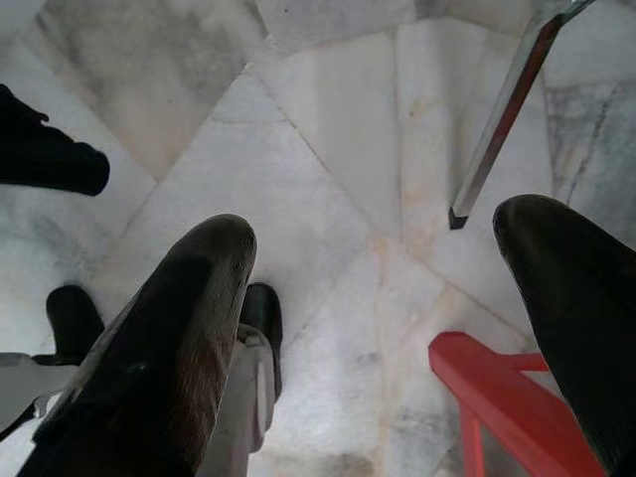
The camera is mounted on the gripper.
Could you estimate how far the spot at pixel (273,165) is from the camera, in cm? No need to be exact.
~64 cm
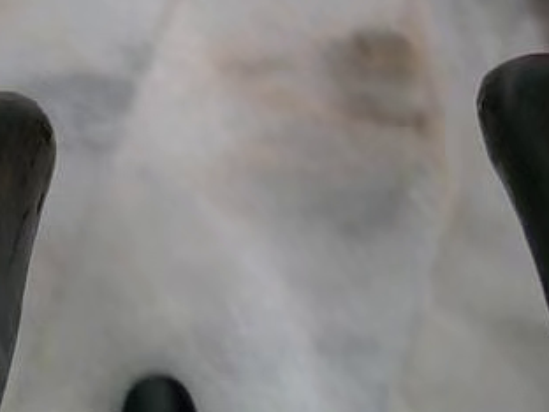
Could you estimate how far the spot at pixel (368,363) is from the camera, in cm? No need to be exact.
~69 cm
